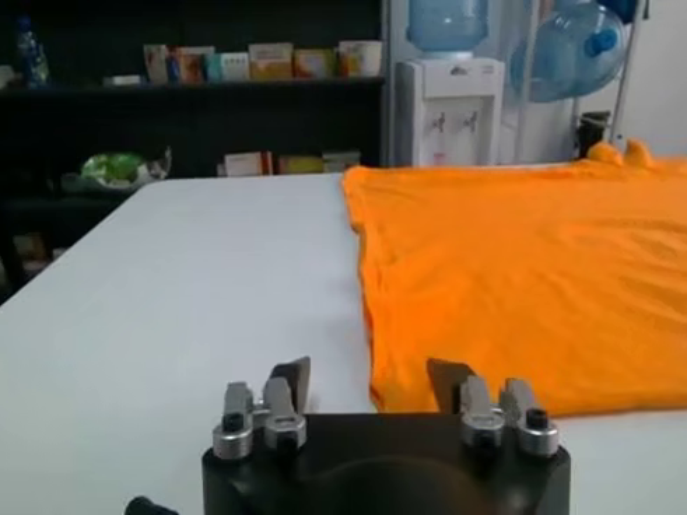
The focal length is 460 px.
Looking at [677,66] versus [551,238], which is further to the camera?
[677,66]

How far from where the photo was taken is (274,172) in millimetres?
1834

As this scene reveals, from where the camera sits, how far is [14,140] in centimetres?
176.0

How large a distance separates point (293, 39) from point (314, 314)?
159.3cm

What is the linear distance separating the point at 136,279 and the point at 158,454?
0.638ft

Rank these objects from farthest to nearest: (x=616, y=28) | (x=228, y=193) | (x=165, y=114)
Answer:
(x=165, y=114) > (x=616, y=28) > (x=228, y=193)

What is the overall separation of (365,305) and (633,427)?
0.517 ft

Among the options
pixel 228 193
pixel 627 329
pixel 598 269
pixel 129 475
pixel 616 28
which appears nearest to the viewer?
pixel 129 475

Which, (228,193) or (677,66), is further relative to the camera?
(677,66)

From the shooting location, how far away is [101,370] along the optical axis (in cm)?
26.9

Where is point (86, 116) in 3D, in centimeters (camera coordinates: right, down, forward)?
(-97.2, -53.0, 174.0)

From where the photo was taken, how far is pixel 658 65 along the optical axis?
1.821 metres

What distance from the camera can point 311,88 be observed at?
173.1 centimetres

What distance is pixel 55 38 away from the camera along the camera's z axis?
163.8 cm

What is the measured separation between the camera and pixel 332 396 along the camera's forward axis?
0.242 m

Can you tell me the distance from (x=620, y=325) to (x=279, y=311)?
221mm

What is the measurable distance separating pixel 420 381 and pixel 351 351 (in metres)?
0.049

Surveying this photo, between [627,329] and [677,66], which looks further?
[677,66]

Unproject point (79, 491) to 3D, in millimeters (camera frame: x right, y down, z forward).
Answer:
(-113, 100, 195)

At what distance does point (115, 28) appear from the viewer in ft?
5.358

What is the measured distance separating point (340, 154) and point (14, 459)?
1.650 meters

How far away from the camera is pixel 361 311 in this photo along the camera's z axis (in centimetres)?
31.6

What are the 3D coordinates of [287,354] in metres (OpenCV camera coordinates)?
(-0.034, 0.058, 0.276)
